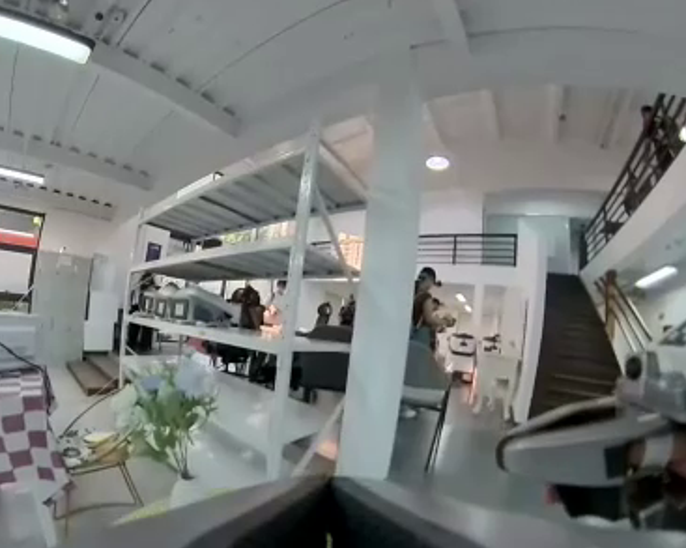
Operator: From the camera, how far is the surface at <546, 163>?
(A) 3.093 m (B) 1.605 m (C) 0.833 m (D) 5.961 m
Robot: D
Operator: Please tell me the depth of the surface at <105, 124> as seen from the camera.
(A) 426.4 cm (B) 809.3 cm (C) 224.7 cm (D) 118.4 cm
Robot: C
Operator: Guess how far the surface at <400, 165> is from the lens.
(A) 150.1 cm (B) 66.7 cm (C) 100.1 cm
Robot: A
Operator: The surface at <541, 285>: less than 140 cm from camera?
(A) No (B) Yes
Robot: A
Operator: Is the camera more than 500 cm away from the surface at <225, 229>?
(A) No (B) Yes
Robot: A
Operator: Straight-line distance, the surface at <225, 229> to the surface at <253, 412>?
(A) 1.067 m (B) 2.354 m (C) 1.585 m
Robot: C
